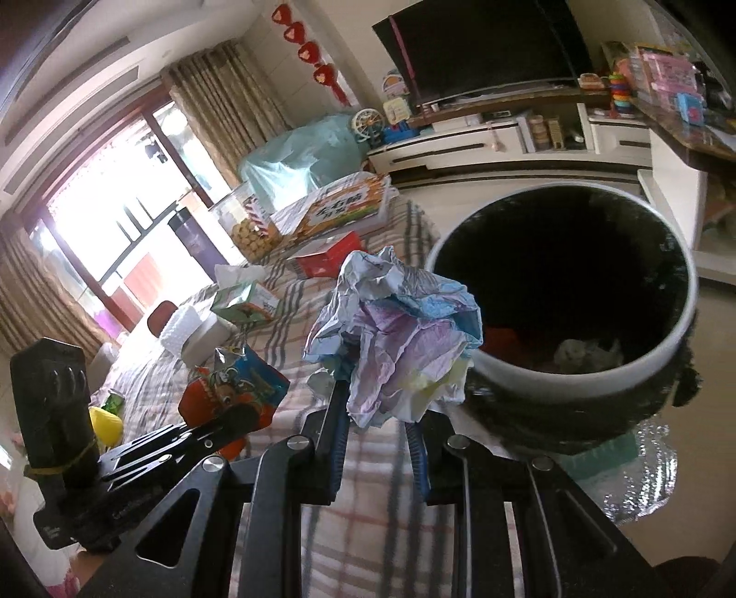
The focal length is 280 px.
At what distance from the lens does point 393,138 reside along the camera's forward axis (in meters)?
1.72

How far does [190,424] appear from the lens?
145 mm

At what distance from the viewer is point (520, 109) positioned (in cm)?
110.1

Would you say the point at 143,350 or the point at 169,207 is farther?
the point at 169,207

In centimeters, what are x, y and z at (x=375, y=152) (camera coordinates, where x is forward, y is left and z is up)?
(182.2, -1.1, 119.5)

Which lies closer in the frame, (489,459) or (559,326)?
(489,459)

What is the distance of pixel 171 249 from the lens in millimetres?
3010

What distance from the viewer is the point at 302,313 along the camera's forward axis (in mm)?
282

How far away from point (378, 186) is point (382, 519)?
1.416ft

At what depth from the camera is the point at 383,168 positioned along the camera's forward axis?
1898mm

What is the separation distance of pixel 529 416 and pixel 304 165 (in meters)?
2.07

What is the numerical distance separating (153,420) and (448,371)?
1.477 ft

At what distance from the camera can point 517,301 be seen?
0.836 feet

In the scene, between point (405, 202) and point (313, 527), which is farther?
point (405, 202)

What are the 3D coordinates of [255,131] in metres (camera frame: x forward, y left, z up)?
(2.159, 1.152, 1.802)

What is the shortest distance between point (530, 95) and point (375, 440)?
166.4 cm

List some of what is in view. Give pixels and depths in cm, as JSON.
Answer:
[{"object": "white-rimmed bin", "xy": [574, 382], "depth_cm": 9.9}]

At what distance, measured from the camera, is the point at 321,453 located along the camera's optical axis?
0.248 ft
